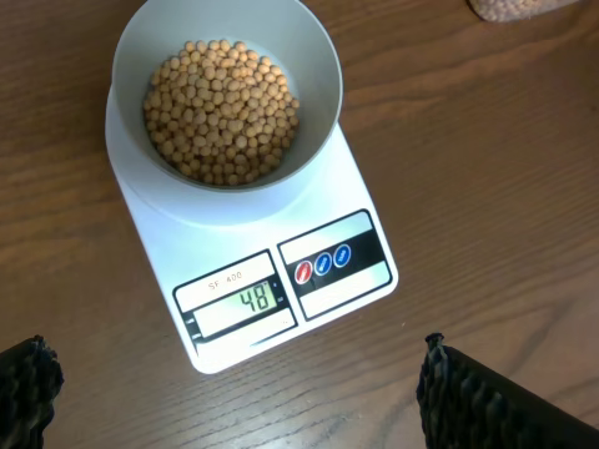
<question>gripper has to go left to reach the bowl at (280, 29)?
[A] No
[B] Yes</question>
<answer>[A]</answer>
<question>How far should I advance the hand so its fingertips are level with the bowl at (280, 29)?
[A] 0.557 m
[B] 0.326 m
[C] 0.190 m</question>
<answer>[C]</answer>
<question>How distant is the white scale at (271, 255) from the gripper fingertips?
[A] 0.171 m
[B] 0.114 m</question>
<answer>[A]</answer>
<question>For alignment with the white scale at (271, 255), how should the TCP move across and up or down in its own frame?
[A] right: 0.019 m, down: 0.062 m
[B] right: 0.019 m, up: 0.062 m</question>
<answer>[A]</answer>
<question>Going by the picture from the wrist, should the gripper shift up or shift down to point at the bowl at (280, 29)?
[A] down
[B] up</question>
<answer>[B]</answer>
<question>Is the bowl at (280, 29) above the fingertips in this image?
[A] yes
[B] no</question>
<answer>[A]</answer>
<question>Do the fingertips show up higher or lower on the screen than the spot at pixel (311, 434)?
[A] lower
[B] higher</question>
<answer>[B]</answer>
